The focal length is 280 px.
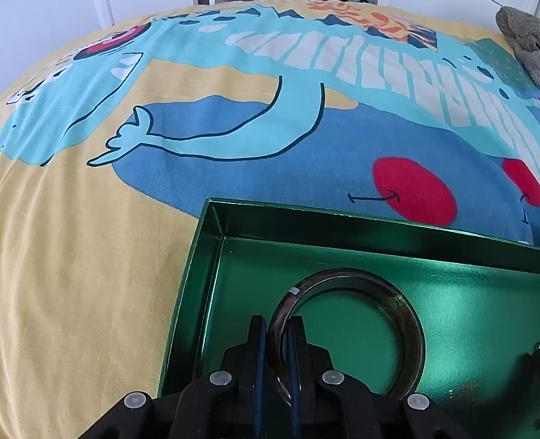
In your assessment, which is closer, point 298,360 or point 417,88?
point 298,360

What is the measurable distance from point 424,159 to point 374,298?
12.4 cm

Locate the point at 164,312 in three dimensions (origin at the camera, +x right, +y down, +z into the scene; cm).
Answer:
(-5.4, 4.6, 12.8)

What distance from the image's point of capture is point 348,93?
237mm

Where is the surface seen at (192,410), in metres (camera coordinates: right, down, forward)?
(-0.020, 0.048, 0.057)

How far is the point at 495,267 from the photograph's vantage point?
0.13 m

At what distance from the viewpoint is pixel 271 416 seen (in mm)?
101

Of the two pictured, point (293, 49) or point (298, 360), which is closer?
point (298, 360)

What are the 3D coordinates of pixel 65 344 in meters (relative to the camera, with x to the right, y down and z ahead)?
(-0.120, 0.068, 0.116)

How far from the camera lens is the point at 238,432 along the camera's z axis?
5.8 cm

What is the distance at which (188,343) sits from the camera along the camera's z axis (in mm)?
107

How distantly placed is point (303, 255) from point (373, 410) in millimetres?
93

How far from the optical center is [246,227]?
13.9 centimetres

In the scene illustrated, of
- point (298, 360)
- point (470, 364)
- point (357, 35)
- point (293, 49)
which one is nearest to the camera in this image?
point (298, 360)

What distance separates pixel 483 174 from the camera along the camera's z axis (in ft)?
0.58

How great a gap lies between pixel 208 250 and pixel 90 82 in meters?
0.35

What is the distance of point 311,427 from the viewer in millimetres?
56

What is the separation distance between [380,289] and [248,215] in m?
0.07

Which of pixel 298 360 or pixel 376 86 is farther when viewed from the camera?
pixel 376 86

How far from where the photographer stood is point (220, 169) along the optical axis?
0.595 feet

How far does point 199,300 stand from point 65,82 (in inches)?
17.98

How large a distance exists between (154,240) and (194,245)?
0.05 metres

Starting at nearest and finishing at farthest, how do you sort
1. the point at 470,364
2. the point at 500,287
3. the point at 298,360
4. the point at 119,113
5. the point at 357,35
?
the point at 298,360 → the point at 470,364 → the point at 500,287 → the point at 119,113 → the point at 357,35
